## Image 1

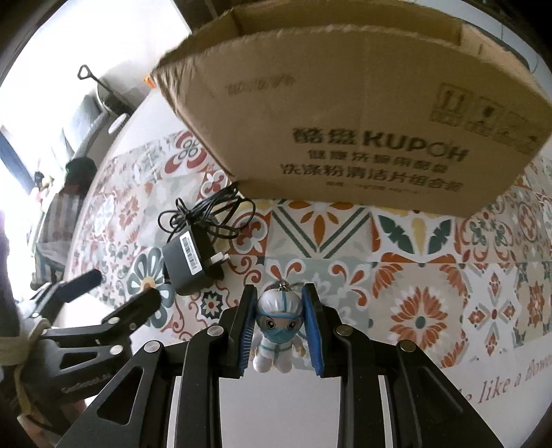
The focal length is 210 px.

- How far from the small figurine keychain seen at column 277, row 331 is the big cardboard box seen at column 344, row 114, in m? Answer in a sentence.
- The direct distance between the big cardboard box seen at column 344, row 114 and the small figurine keychain seen at column 277, row 331 works out to 0.112 m.
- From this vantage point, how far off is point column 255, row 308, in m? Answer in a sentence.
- The camera's distance to point column 255, row 308 comes out to 0.107 m.
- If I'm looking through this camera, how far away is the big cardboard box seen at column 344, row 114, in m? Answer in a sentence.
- Relative to the camera, the big cardboard box seen at column 344, row 114 sits at a depth of 0.087 m.
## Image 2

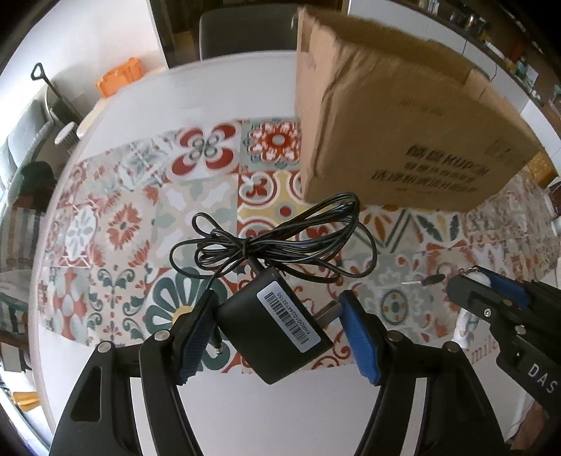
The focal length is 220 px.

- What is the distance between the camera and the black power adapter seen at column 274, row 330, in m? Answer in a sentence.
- From the viewpoint of this photo, the black power adapter seen at column 274, row 330 is 0.093 m away.
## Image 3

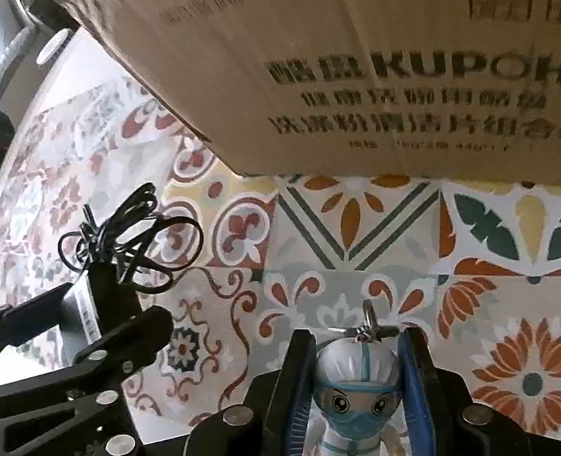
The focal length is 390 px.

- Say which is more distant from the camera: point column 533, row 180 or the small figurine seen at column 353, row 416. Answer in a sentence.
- As for point column 533, row 180 and the small figurine seen at column 353, row 416, the farther away is point column 533, row 180.
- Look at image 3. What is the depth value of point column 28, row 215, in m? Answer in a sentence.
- The depth of point column 28, row 215 is 0.367 m.
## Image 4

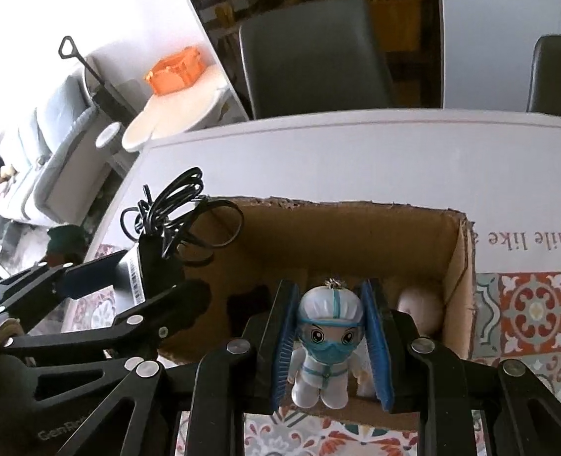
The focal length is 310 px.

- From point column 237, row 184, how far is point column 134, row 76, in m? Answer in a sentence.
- The distance from point column 237, row 184 to point column 134, row 76 is 1.730 m.
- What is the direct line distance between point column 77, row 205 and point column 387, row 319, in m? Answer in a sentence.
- The distance from point column 77, row 205 to point column 387, row 319 is 2.196 m.
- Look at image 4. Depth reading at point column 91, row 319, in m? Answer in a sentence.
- The distance from the camera to point column 91, row 319 is 0.482 m.
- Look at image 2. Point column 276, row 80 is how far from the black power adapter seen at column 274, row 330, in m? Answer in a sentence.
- In the real scene, the black power adapter seen at column 274, row 330 and point column 276, row 80 are separated by 0.385 m, point to point.
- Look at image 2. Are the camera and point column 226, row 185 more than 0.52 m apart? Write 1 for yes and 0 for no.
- 0
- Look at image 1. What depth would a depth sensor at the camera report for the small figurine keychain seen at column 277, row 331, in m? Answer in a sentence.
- Measured from the camera, the small figurine keychain seen at column 277, row 331 is 0.100 m away.
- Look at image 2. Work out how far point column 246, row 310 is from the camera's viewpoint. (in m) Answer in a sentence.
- The photo places point column 246, row 310 at a depth of 0.095 m.
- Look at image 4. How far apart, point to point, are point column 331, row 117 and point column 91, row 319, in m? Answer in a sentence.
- Point column 331, row 117 and point column 91, row 319 are 0.589 m apart.
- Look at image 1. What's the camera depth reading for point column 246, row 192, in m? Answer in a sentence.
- Point column 246, row 192 appears at a camera distance of 0.194 m.
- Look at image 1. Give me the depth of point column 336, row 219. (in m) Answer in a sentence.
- The range from the camera to point column 336, row 219 is 0.182 m.
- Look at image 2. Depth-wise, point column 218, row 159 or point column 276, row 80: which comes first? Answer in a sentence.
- Between point column 218, row 159 and point column 276, row 80, the one that comes first in depth is point column 218, row 159.
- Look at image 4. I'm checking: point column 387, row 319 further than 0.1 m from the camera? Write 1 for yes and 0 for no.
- 0
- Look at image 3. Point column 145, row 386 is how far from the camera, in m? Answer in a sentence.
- The camera's distance to point column 145, row 386 comes out to 0.221 m.
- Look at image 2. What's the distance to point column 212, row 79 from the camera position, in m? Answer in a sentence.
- From where the picture was taken, point column 212, row 79 is about 0.315 m away.
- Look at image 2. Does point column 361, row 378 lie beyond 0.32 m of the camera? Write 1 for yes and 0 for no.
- 0
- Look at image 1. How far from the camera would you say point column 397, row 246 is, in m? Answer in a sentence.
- From the lens, point column 397, row 246 is about 0.161 m away.
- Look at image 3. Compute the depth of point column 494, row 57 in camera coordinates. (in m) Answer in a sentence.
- From the look of it, point column 494, row 57 is 0.099 m from the camera.
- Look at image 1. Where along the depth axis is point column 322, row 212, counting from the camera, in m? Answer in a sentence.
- The estimated depth of point column 322, row 212 from the camera is 0.188 m.
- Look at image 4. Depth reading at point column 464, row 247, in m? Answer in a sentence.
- Point column 464, row 247 appears at a camera distance of 0.181 m.
